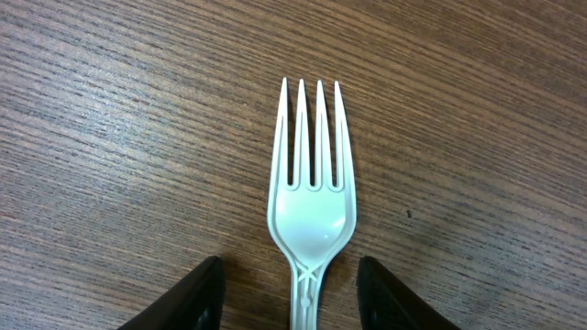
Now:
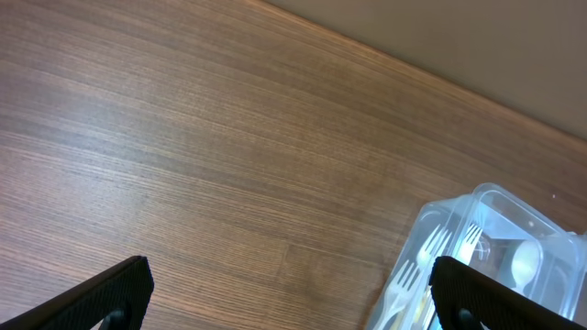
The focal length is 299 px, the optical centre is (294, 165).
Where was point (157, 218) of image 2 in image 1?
out of view
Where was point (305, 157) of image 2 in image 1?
[219, 202]
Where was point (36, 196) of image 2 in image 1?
out of view
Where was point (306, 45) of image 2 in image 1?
out of view
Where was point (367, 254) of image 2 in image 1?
out of view
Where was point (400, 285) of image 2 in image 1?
out of view
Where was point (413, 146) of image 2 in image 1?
out of view
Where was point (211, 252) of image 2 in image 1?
out of view
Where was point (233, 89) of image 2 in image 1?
out of view
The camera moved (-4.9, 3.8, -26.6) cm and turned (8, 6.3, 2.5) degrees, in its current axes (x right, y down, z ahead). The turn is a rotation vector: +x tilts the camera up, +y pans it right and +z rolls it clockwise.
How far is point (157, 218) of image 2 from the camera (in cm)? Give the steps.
Same point in image 1: out of view, so can't triangulate
Depth ≈ 31.6 cm
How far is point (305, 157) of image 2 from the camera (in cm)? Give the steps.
Same point in image 1: (219, 202)
Lens distortion: small
Without the rotation = (219, 202) rotated by (-8, -6.3, -2.5) degrees = (183, 252)
Shift in x = 183 - 305 = -122 px
Pixels from centre = 183 - 294 = -111 px
Depth = (focal length * move right - pixels from centre * move ahead) / shift = (299 * (-4.9) - (-111) * (-26.6)) / (-122) = (-1465.1 - 2952.6) / (-122) = -4417.7 / (-122) = 36.2 cm
